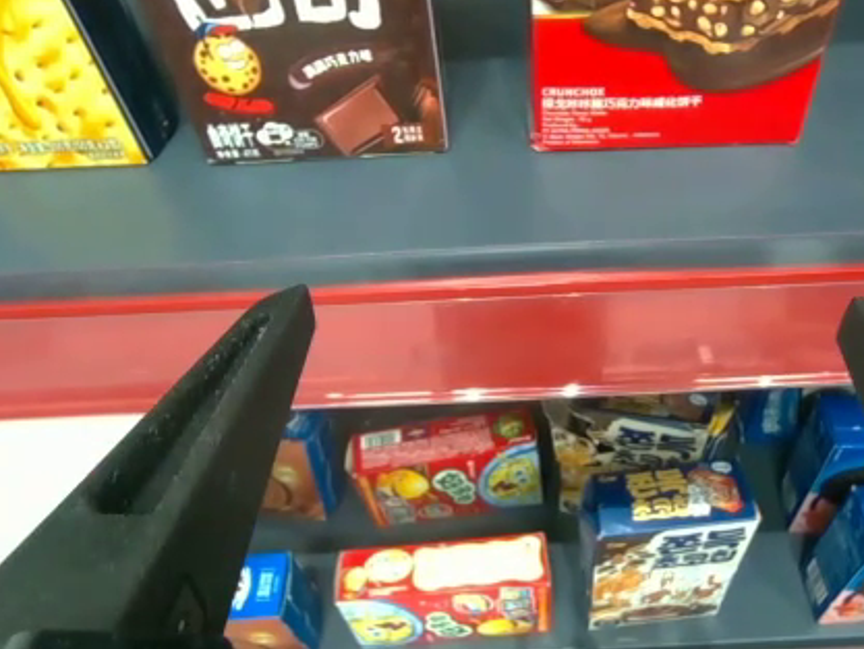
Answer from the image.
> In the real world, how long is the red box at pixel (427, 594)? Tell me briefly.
The estimate for the length of the red box at pixel (427, 594) is 15.5 cm.
